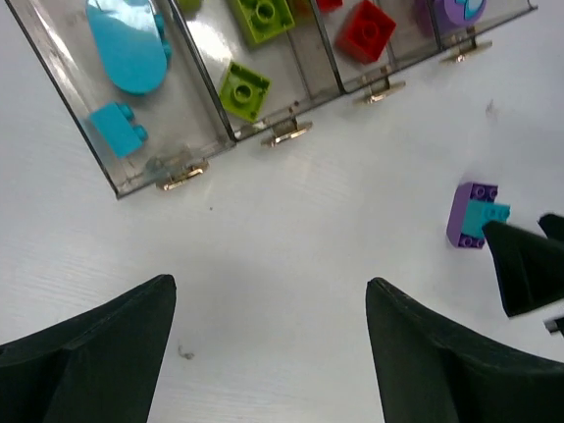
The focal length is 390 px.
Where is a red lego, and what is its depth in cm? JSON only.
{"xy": [365, 35], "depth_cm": 28.5}
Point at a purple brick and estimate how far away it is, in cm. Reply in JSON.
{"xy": [476, 190], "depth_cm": 34.5}
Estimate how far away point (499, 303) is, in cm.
41.9
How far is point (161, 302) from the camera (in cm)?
13.3
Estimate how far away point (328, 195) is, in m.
0.33
